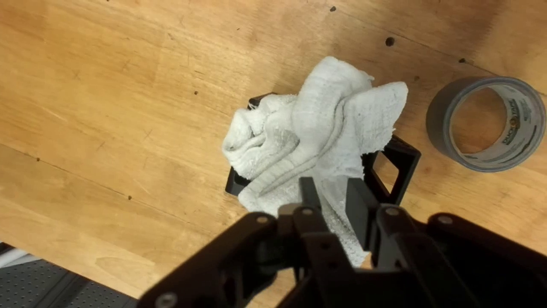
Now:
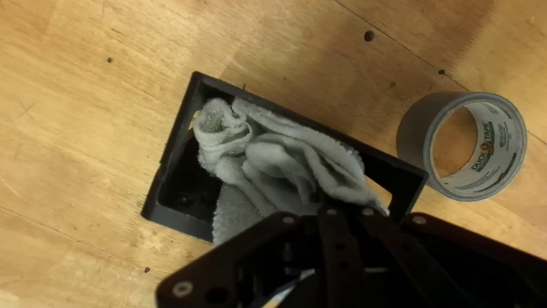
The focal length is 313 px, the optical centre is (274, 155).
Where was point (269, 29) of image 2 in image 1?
[306, 51]
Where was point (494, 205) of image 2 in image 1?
[533, 173]
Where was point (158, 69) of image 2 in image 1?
[229, 94]
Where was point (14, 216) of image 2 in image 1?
[147, 207]
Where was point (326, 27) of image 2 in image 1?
[352, 41]
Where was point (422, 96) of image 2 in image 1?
[446, 84]
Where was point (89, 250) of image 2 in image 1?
[195, 229]
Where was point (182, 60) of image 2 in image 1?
[244, 85]
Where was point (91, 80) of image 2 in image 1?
[185, 109]
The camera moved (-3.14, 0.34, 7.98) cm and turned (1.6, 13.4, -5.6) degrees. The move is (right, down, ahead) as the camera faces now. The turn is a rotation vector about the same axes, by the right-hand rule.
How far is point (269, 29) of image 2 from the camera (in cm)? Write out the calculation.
Match in image 1: (306, 51)
Lens distortion: small
With the camera's turn undone = (306, 51) rotated by (-1.6, -13.4, 5.6) degrees = (242, 61)
Shift in y = 61 - 29 = 32 px
Pixels from centre = 61 - 155 = -94 px
Depth = (focal length * move down - pixels from centre * move ahead) / shift = (313 * 0.34 - (-94) * 7.98) / 32 = (106.42 - (-750.12)) / 32 = 856.54 / 32 = 26.8 cm
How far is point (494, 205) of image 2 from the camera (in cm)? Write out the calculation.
Match in image 1: (533, 173)
Lens distortion: small
With the camera's turn undone = (533, 173) rotated by (-1.6, -13.4, 5.6) degrees = (426, 197)
Shift in x = 426 - 494 = -68 px
Pixels from centre = 426 - 274 = 152 px
Depth = (focal length * move right - pixels from centre * move ahead) / shift = (313 * (-3.14) - 152 * 7.98) / (-68) = (-982.82 - 1212.96) / (-68) = -2195.78 / (-68) = 32.3 cm
